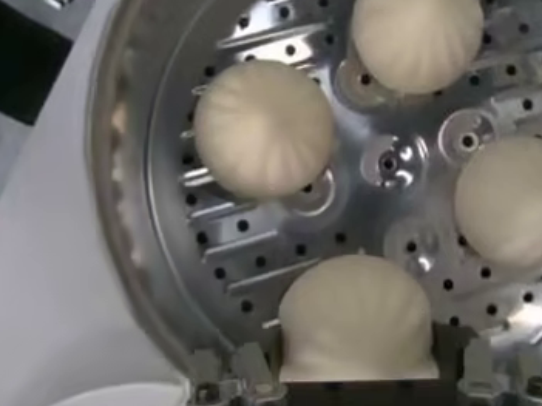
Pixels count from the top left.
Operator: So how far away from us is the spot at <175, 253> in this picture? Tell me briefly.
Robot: Maybe 298 millimeters.
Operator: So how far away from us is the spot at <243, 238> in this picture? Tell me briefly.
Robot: Maybe 302 millimeters.
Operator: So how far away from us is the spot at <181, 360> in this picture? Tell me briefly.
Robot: Maybe 229 millimeters.
